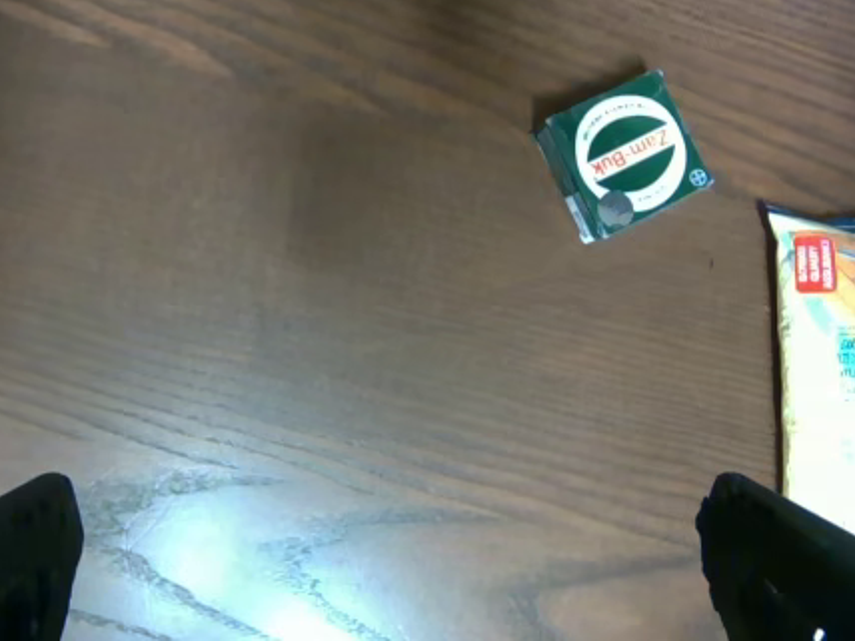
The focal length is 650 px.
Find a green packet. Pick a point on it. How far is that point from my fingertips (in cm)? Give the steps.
Where the fingertips would meet: at (378, 513), depth ≈ 9.5 cm
Green packet: at (616, 144), depth ≈ 30.6 cm
Forward = object depth - fingertip depth = 30.6 - 9.5 = 21.1 cm
Right of the fingertips ≈ 11.0 cm
Down from the fingertips ≈ -9.9 cm
Straight-line distance = √(forward² + right² + down²) = √(21.1² + 11.0² + (-9.9)²) = 25.8 cm
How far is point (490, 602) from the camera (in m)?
0.310
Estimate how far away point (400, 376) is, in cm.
31.2
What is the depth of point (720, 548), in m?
0.089
